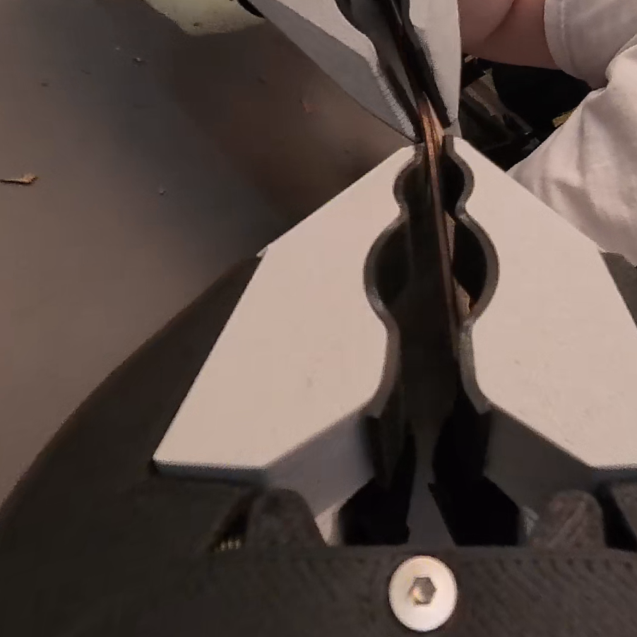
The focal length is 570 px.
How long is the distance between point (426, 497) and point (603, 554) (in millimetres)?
184

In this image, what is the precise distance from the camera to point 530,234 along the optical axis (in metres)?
0.09

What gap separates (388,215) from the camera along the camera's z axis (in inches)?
4.04

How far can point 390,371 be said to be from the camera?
7.8 cm

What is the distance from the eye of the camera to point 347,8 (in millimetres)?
134

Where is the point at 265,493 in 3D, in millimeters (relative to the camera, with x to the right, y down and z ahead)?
(-4, 18, 71)

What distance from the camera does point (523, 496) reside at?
2.91 inches

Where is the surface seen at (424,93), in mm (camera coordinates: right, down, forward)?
(28, -59, 138)

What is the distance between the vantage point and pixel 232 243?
208 mm

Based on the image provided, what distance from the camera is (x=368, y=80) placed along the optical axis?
0.14m

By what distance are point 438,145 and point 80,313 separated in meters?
0.10

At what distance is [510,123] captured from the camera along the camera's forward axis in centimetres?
242.3

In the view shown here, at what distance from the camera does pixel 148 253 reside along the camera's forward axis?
18.5 cm

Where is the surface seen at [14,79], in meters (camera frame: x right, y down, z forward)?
(-0.084, -0.070, 0.172)
